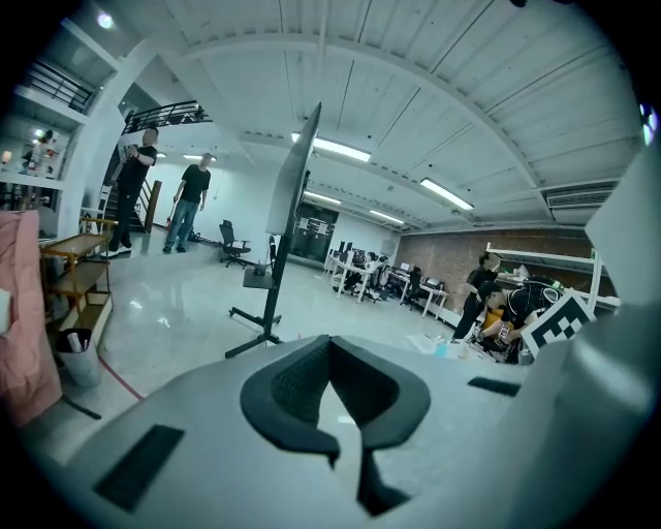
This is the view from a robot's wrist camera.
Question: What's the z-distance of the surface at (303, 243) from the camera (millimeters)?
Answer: About 5370 millimeters.

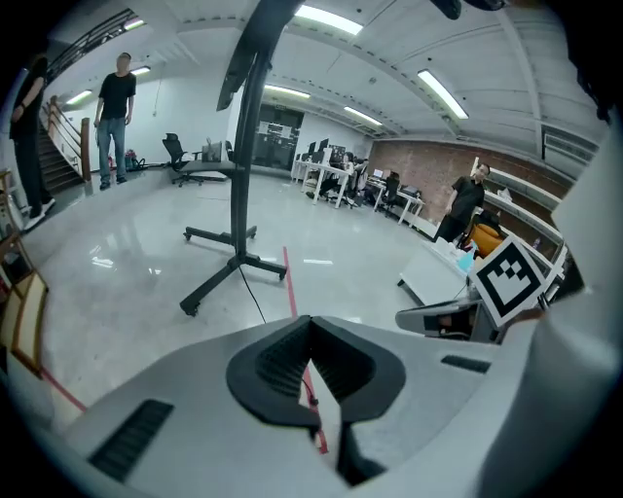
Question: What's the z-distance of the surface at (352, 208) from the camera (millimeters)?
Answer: About 3535 millimeters.

